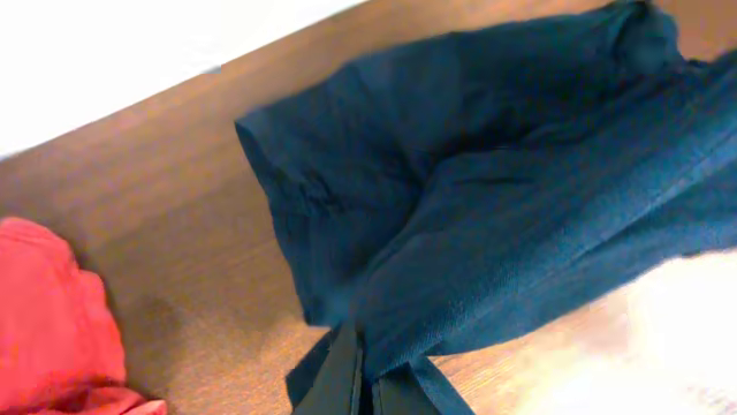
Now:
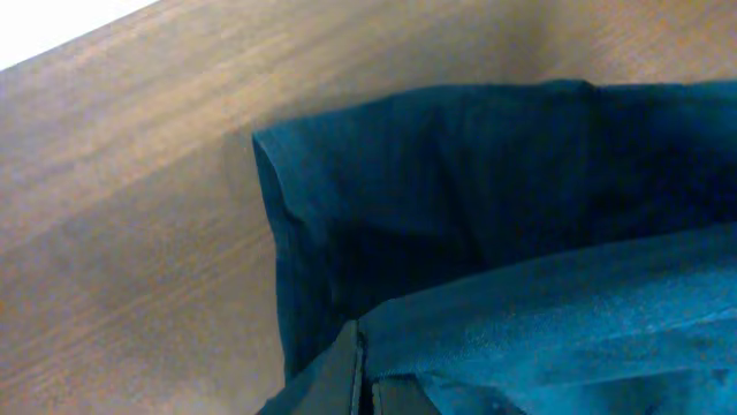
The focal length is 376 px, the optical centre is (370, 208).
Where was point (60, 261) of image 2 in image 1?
[219, 211]
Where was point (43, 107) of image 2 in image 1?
[207, 105]
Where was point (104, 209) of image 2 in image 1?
[249, 177]
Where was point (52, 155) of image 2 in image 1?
[213, 138]
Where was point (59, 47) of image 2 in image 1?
[218, 64]
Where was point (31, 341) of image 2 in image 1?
[200, 265]
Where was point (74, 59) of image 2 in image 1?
[228, 72]
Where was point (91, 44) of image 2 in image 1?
[240, 61]
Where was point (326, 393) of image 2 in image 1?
on the gripper
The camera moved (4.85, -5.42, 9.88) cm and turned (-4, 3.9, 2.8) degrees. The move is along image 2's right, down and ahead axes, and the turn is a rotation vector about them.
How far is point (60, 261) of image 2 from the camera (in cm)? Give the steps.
Same point in image 1: (219, 211)
Lens distortion: small
Without the rotation = (219, 211) rotated by (4, -3.9, -2.8) degrees = (188, 193)
Shift in x = 188 - 60 = 128 px
Pixels from centre = 188 - 370 = -182 px
Depth = (focal length * move right - pixels from centre * move ahead) / shift = (376 * 4.85 - (-182) * 9.88) / 128 = (1823.6 - (-1798.16)) / 128 = 3621.76 / 128 = 28.3 cm
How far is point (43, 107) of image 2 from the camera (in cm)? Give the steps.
Same point in image 1: (207, 105)
Lens distortion: small
Without the rotation = (207, 105) rotated by (4, -3.9, -2.8) degrees = (166, 81)
Shift in x = 166 - 43 = 123 px
Pixels from centre = 166 - 370 = -204 px
Depth = (focal length * move right - pixels from centre * move ahead) / shift = (376 * 4.85 - (-204) * 9.88) / 123 = (1823.6 - (-2015.52)) / 123 = 3839.12 / 123 = 31.2 cm
